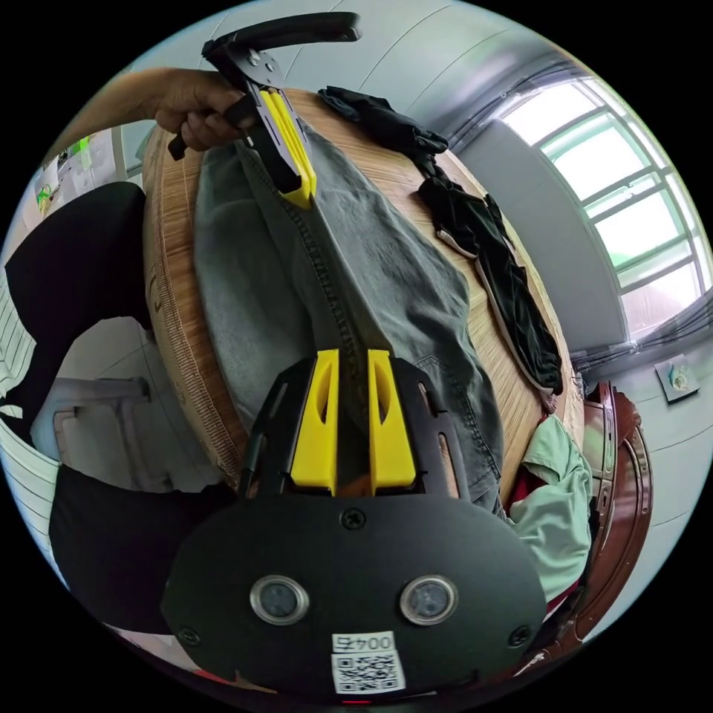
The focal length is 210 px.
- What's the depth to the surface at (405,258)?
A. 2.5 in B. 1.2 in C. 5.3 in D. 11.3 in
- D
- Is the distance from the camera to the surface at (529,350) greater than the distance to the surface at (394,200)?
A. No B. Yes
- B
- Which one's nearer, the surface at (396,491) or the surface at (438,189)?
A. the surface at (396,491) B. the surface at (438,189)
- A
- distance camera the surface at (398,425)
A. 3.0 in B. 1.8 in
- A
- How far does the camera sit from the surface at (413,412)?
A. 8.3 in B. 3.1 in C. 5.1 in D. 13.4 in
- B
